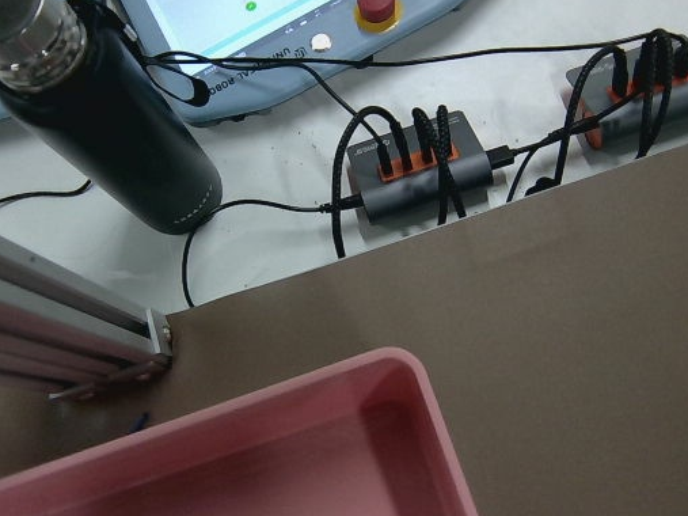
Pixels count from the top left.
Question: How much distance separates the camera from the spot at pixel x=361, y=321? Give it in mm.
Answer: ~349mm

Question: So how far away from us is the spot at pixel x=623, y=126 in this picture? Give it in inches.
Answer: ~17.4in

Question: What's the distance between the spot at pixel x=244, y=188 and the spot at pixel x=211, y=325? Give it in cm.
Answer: ~17.2cm

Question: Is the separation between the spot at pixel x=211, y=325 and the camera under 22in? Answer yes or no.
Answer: Yes

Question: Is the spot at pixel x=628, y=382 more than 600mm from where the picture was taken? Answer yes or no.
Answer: No

